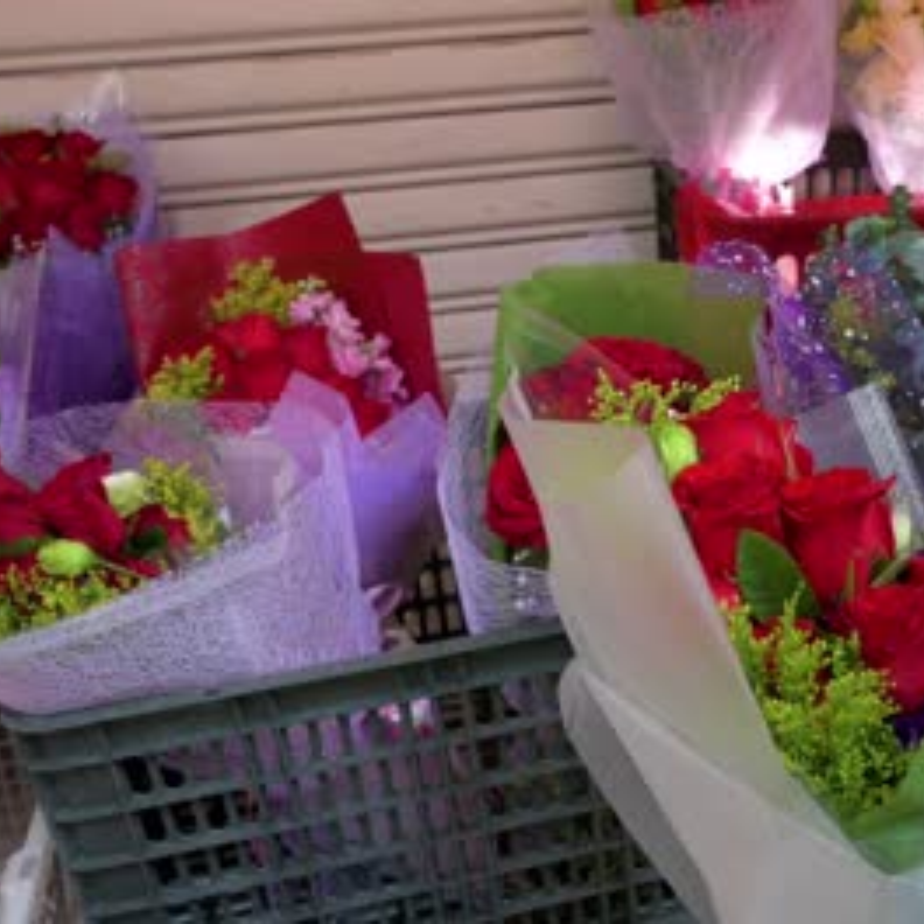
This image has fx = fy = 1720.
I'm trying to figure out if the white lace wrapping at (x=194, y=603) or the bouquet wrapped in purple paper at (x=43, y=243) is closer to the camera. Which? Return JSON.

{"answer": "white lace wrapping"}

